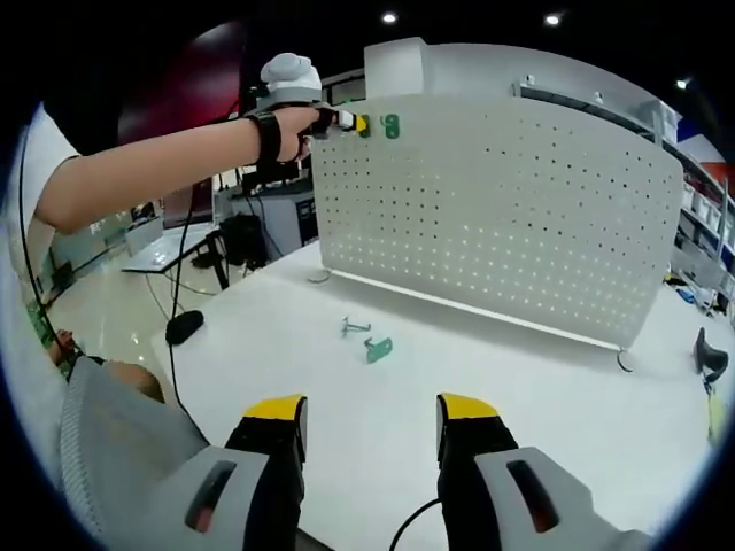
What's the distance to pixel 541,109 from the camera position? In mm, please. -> 207
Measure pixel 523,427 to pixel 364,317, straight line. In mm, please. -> 308
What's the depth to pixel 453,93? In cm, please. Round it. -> 26
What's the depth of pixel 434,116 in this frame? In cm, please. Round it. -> 30
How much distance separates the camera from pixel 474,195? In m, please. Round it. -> 0.33
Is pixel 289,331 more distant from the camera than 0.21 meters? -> Yes
